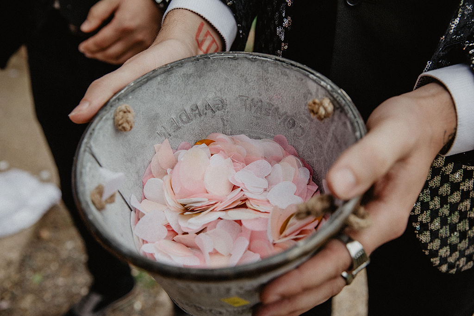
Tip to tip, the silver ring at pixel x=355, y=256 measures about 0.03 meters.
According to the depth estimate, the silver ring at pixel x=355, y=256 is 0.25 meters from the camera.
